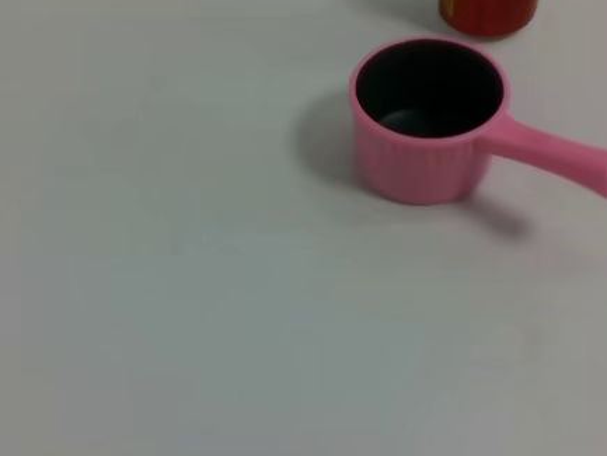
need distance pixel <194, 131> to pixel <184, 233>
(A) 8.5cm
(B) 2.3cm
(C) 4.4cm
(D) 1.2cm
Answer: (A)
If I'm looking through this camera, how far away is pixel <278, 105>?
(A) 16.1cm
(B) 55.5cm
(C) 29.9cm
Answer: (B)
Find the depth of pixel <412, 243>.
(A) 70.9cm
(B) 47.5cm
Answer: (B)
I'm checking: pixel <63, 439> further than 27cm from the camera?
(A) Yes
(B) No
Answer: (A)
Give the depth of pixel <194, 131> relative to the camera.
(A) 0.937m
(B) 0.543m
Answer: (B)
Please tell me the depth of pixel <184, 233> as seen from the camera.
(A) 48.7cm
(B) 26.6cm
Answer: (A)
